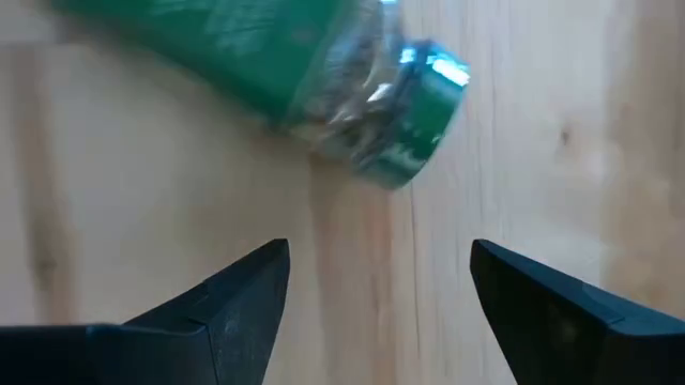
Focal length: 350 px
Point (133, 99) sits 0.110 meters from the camera.
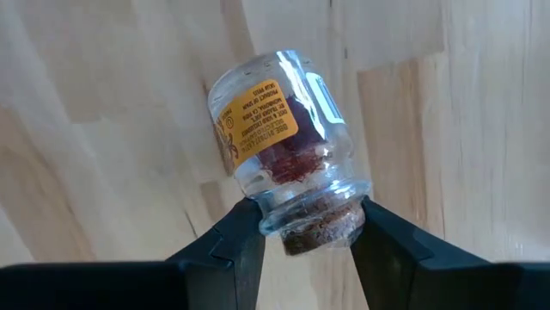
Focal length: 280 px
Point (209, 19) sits 0.117 meters from the camera.
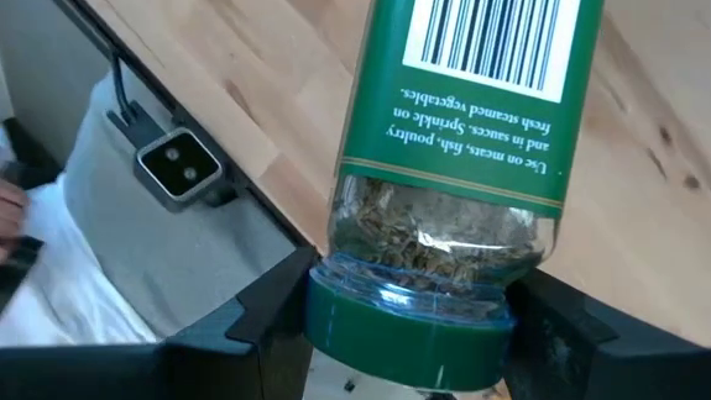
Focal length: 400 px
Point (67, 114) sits 2.348 meters from the camera.
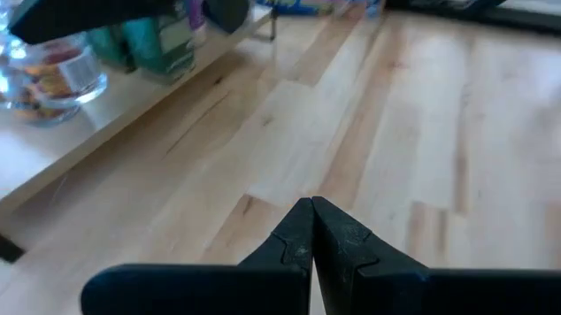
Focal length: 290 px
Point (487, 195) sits 0.247 meters from the camera.
